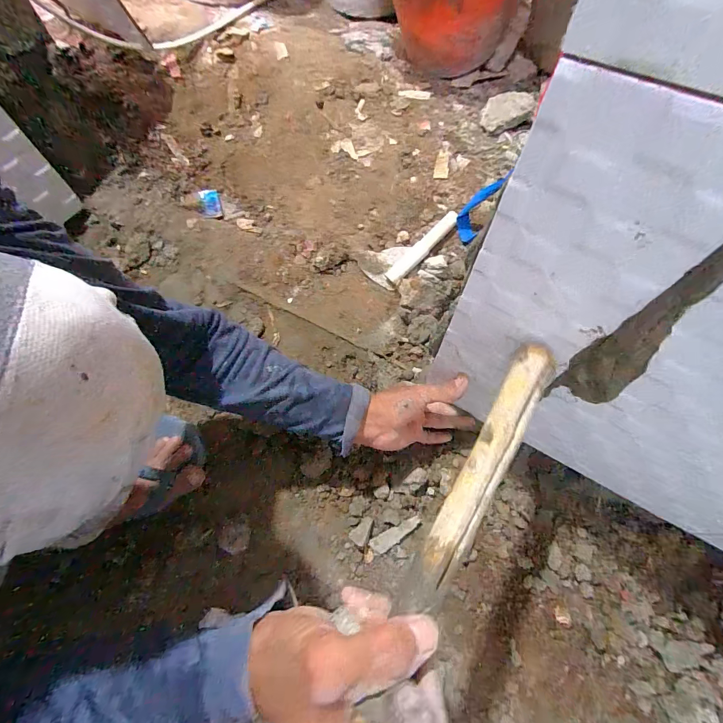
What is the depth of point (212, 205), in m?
0.661
